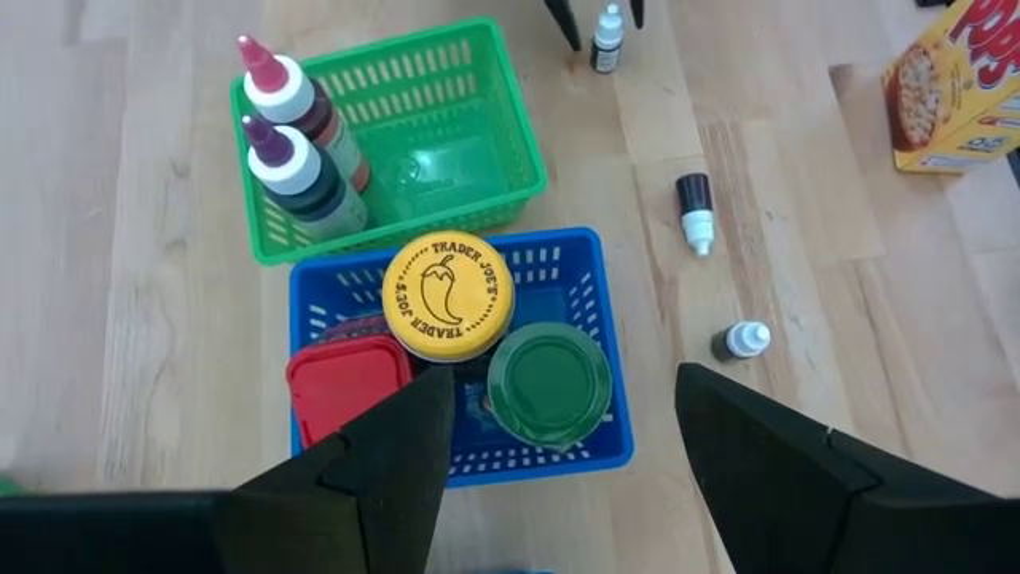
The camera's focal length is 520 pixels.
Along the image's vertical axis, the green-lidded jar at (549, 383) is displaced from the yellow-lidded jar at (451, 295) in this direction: down.
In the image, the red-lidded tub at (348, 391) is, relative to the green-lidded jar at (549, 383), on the left.
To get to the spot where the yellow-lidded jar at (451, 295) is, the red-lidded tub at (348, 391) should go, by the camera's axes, 4.0 cm to the right, 3.6 cm up and 0.6 cm back.
